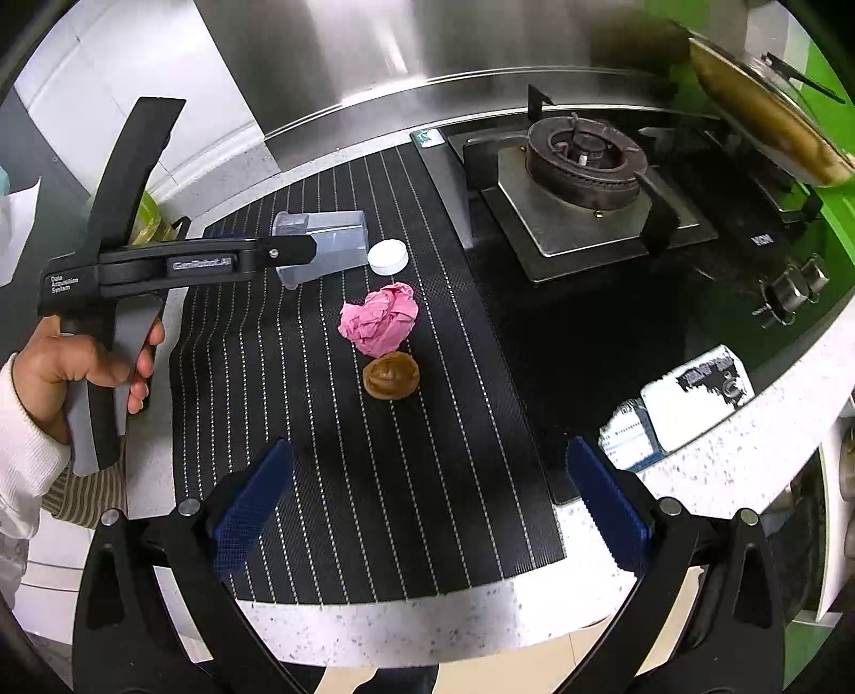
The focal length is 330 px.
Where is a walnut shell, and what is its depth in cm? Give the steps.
Location: (390, 377)
Endpoints: (364, 387), (418, 367)
Apparent size = √((418 − 364)² + (387 − 367)²) = 58 px
True size ≈ 3.6 cm
Distance from the camera = focal length × true size / apparent size = 330 × 3.6 / 58 = 20.5 cm
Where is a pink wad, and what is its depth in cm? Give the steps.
Location: (375, 326)
Endpoints: (344, 337), (417, 306)
Apparent size = √((417 − 344)² + (337 − 306)²) = 79 px
True size ≈ 5.0 cm
Distance from the camera = focal length × true size / apparent size = 330 × 5.0 / 79 = 20.9 cm
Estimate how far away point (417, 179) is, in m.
0.310
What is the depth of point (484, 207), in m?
0.271
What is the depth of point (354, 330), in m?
0.204
